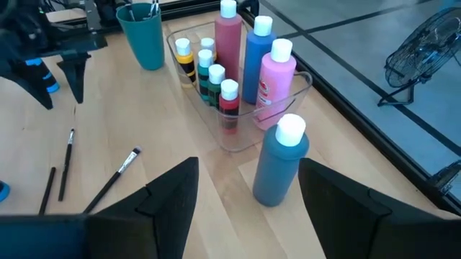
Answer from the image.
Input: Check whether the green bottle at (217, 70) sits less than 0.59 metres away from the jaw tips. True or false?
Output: True.
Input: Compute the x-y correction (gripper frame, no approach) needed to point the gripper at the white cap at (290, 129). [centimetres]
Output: 5.0 centimetres to the right; 2.7 centimetres down.
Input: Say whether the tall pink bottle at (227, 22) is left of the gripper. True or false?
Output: True.
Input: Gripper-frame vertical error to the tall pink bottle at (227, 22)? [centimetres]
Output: 8.5 centimetres up.
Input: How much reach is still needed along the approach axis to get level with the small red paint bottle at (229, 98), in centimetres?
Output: 26.4 centimetres.
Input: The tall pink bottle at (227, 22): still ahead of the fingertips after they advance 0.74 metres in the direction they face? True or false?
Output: False.
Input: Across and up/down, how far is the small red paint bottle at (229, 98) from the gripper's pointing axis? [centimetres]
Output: 1.1 centimetres to the left; 2.9 centimetres down.
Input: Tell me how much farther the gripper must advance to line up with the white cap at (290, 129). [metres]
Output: 0.121 metres.
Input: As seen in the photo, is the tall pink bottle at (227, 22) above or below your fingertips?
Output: Above.
